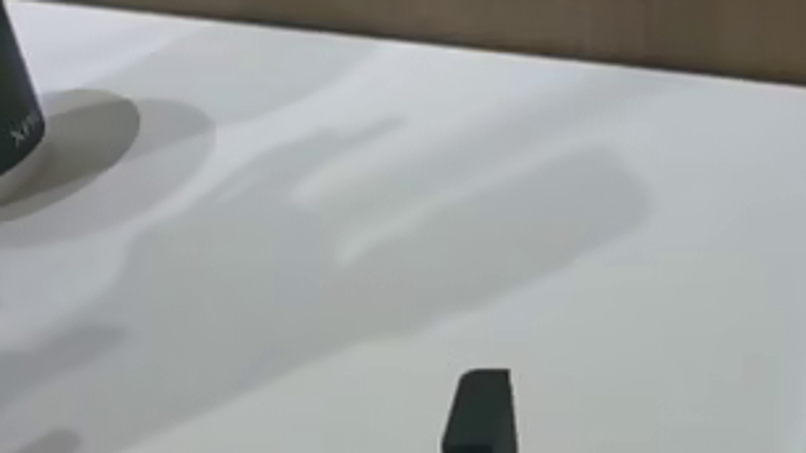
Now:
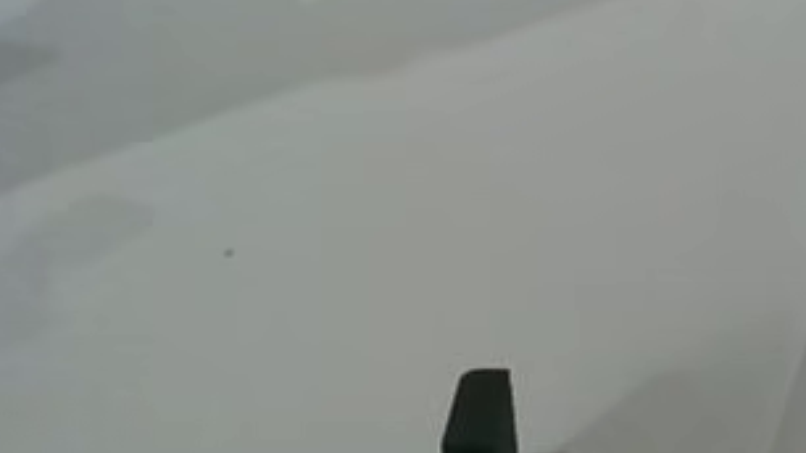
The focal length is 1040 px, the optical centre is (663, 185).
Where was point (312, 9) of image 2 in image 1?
[345, 275]
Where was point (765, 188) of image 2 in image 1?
[738, 417]
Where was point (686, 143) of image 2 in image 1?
[669, 380]
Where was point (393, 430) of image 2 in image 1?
out of view
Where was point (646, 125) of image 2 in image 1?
[635, 365]
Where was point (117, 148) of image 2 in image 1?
[184, 418]
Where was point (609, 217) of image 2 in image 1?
out of view
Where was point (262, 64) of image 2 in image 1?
[304, 330]
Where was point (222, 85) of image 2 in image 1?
[271, 353]
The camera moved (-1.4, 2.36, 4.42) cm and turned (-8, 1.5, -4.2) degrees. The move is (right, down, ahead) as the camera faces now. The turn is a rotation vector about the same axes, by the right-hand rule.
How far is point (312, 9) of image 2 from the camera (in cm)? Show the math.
In image 1: (345, 275)
Lens distortion: small
With the camera's turn undone = (345, 275) rotated by (8, -1.5, 4.2) degrees = (315, 105)
Shift in y = 105 − 9 = 96 px
Pixels from centre = 105 − 185 = -80 px
Depth = (focal length × move down − pixels from centre × move ahead) ÷ shift = (1040 × 2.36 − (-80) × 4.42) ÷ 96 = (2454.4 − (-353.6)) ÷ 96 = 2808 ÷ 96 = 29.2 cm
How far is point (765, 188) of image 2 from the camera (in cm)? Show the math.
In image 1: (738, 417)
Lens distortion: small
With the camera's turn undone = (738, 417) rotated by (8, -1.5, 4.2) degrees = (698, 272)
Shift in y = 272 − 188 = 84 px
Pixels from centre = 272 − 185 = 87 px
Depth = (focal length × move down − pixels from centre × move ahead) ÷ shift = (1040 × 2.36 − 87 × 4.42) ÷ 84 = (2454.4 − 384.54) ÷ 84 = 2069.86 ÷ 84 = 24.6 cm
